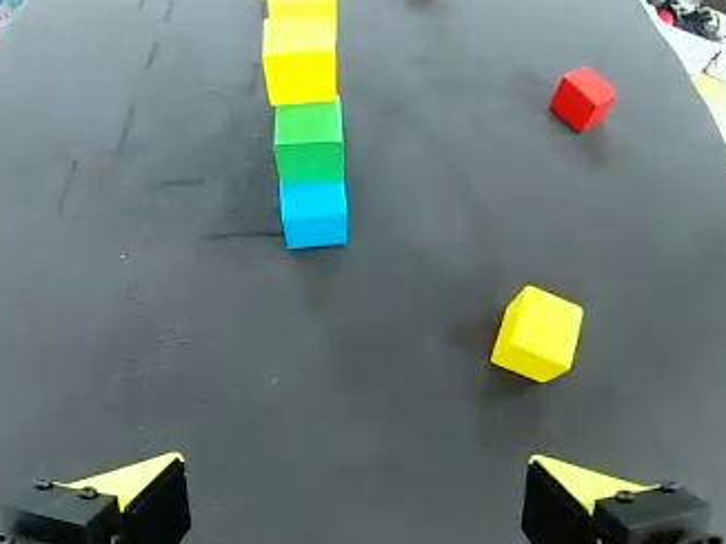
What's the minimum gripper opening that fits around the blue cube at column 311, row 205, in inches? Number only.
1.2

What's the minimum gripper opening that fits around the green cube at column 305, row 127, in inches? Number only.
1.2

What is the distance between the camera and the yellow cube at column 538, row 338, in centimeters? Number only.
19.2

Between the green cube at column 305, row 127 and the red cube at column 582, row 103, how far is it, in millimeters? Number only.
187

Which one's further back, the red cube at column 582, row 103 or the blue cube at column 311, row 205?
red cube

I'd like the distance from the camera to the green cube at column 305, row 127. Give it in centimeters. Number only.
19.2

